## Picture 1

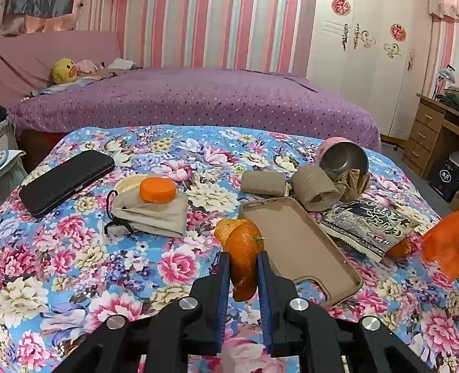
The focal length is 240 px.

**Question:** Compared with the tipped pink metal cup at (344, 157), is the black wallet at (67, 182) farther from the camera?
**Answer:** No

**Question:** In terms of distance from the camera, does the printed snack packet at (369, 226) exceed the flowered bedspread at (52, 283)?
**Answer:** Yes

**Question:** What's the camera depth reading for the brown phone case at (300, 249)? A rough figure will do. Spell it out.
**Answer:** Nine inches

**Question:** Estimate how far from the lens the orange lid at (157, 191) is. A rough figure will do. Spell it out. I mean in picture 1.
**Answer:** Nine inches

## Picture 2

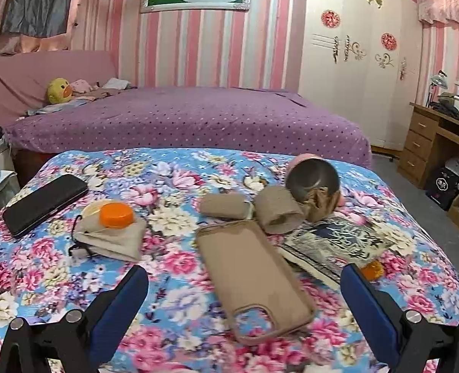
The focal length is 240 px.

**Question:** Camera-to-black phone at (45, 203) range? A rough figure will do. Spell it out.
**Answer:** Eleven inches

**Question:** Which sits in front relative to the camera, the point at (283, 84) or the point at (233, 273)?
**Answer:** The point at (233, 273)

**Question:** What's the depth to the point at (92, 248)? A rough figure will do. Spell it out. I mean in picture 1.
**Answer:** Eight inches

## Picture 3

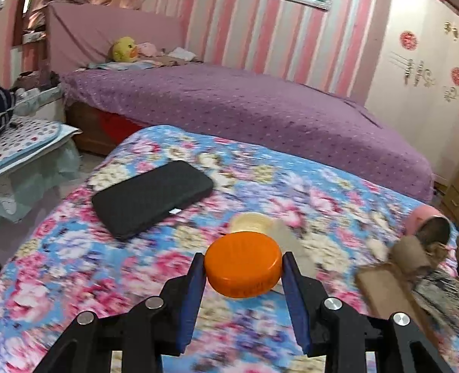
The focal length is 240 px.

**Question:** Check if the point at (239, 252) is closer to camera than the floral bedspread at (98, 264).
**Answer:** Yes

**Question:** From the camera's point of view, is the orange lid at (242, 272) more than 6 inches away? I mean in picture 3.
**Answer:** No

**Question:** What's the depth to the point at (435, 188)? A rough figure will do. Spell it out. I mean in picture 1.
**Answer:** Fifty-nine inches

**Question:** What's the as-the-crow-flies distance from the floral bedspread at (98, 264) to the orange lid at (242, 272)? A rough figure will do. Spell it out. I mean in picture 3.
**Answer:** Six inches

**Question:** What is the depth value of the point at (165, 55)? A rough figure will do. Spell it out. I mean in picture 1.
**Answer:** One hundred inches

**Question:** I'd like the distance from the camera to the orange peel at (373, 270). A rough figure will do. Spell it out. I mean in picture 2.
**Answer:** Eight inches

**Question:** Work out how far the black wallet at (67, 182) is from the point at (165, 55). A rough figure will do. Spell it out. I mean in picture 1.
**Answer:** One hundred twelve inches

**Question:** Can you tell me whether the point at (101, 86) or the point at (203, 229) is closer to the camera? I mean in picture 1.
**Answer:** The point at (203, 229)

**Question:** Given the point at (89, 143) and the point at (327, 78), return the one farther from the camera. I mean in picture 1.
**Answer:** The point at (327, 78)

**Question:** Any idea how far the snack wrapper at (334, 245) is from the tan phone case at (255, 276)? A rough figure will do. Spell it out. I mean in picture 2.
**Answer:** Four inches

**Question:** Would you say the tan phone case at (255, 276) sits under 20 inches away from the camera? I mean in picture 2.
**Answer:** Yes

